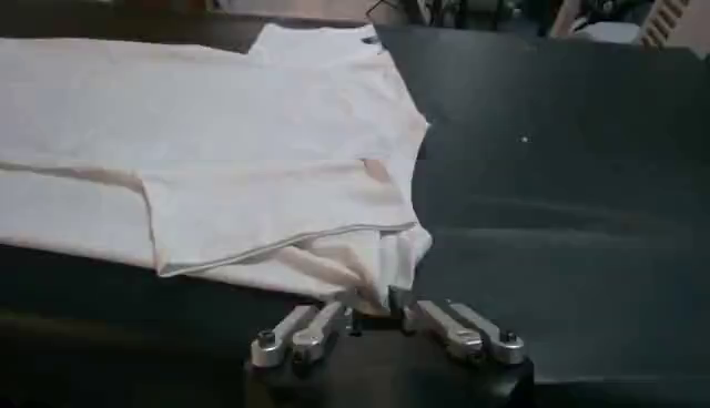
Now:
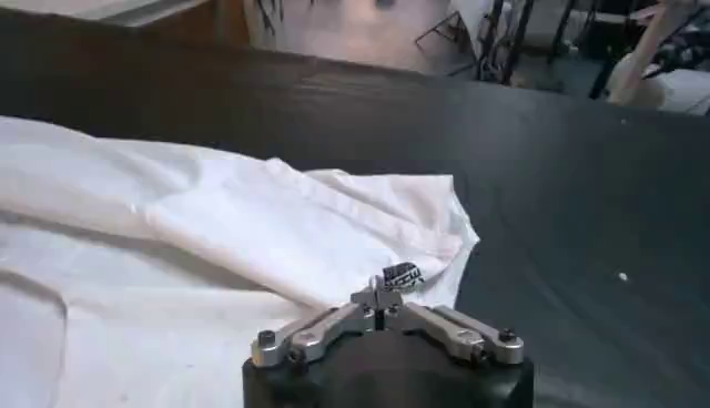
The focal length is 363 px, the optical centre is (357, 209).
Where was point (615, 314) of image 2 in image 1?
[517, 158]
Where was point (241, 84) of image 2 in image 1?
[220, 40]
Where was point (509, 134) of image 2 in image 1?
[446, 61]
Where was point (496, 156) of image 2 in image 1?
[436, 76]
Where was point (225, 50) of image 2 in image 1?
[198, 15]
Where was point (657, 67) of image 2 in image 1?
[585, 19]
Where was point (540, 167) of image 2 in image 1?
[469, 81]
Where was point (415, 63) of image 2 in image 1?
hidden
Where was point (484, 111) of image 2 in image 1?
[425, 47]
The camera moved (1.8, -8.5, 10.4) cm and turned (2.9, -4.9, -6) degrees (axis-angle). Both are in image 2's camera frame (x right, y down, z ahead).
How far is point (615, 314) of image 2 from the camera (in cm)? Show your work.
Same point in image 1: (517, 158)
Lens distortion: small
Without the rotation = (517, 158) rotated by (-2.9, 4.9, 6) degrees = (558, 194)
Disparity in y = 194 - 314 = -120 px
Pixels from centre = 194 - 209 = -15 px
Depth = (focal length * move down - pixels from centre * move ahead) / disparity = (363 * (-8.5) - (-15) * 10.4) / (-120) = (-3085.5 - (-156)) / (-120) = -2929.5 / (-120) = 24.4 cm
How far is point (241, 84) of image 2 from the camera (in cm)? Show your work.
Same point in image 1: (220, 40)
Lens distortion: small
Without the rotation = (220, 40) rotated by (-2.9, 4.9, 6) degrees = (273, 55)
Disparity in x = 273 - 241 = 32 px
Pixels from centre = 273 - 357 = -84 px
Depth = (focal length * move right - pixels from centre * move ahead) / disparity = (363 * 1.8 - (-84) * 10.4) / 32 = (653.4 - (-873.6)) / 32 = 1527 / 32 = 47.7 cm
